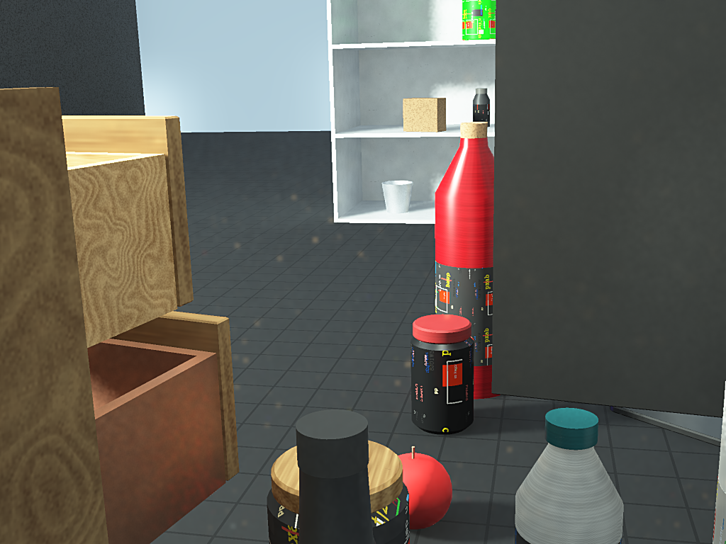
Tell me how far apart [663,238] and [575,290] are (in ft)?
0.22

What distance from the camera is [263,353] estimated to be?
1.14 meters

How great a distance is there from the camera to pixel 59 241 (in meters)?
0.34

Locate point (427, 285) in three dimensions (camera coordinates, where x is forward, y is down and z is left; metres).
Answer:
(1.476, 0.023, -0.113)

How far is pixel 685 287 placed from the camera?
0.56 meters

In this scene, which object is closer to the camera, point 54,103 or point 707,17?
point 54,103

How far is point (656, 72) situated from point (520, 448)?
1.416ft

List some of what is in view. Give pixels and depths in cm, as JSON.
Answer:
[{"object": "bottle", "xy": [568, 487], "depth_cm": 47.6}]

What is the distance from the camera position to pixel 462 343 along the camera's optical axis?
2.812ft

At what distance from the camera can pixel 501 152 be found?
1.905ft

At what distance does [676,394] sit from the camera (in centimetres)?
57.9

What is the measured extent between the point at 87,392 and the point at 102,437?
55mm

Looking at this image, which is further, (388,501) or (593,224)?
(593,224)

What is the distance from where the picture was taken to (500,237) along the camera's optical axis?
59.5 centimetres

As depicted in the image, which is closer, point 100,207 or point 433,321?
point 100,207

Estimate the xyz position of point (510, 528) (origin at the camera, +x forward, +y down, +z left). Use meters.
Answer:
(0.696, 0.213, -0.122)

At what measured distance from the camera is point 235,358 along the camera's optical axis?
1.12 metres
